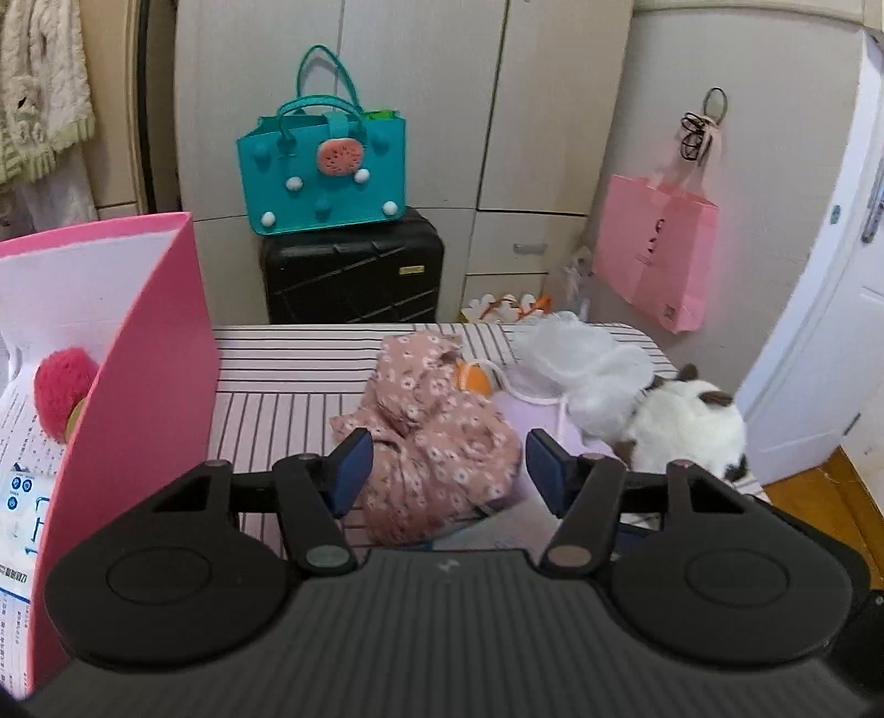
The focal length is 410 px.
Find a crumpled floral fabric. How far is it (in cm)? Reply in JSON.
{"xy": [437, 437], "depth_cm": 16.4}
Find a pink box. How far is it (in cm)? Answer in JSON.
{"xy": [144, 354], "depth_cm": 12.8}
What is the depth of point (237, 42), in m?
0.584
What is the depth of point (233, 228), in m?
0.829
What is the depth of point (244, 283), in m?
0.920
